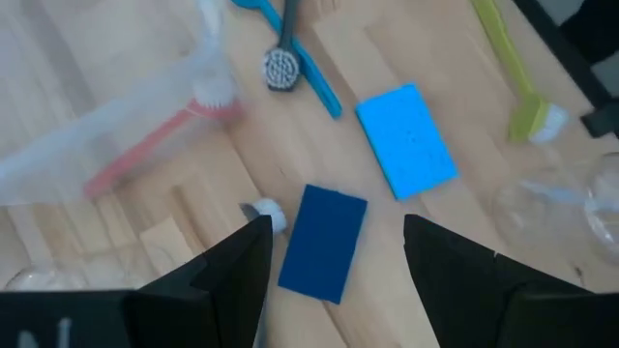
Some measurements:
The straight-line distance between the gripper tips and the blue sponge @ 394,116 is 23 cm.
